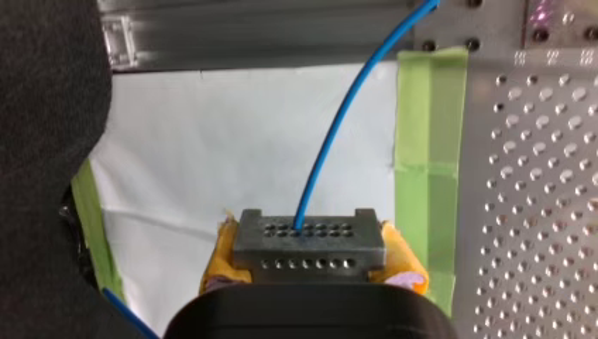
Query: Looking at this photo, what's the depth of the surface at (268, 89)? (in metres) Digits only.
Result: 0.385
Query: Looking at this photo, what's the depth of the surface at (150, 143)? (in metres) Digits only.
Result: 0.466
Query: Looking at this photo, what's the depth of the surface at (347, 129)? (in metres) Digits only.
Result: 0.366
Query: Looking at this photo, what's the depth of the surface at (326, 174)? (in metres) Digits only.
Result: 0.389
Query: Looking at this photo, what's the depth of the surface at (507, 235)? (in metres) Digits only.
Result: 0.342
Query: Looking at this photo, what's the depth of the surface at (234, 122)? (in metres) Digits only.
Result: 0.411
